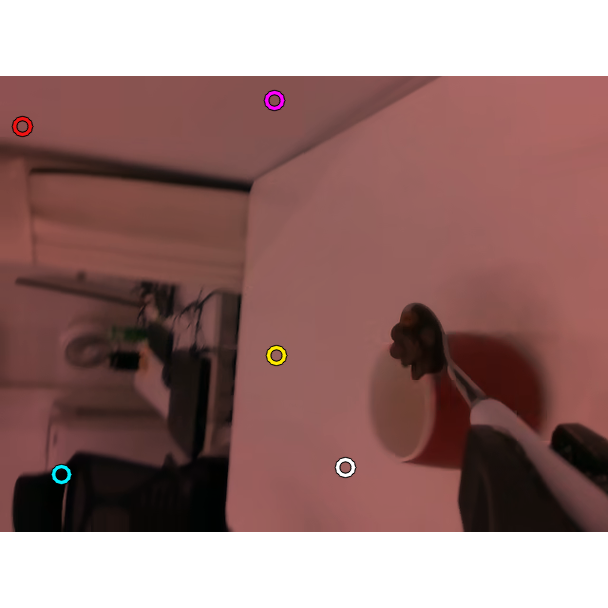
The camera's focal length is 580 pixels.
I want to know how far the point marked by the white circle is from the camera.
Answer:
Close to 608 millimetres.
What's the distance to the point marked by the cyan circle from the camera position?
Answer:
Roughly 2248 millimetres from the viewpoint.
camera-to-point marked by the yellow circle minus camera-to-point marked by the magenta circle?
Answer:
Roughly 203 millimetres farther from the camera.
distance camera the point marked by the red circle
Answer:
The point marked by the red circle sits about 783 millimetres away.
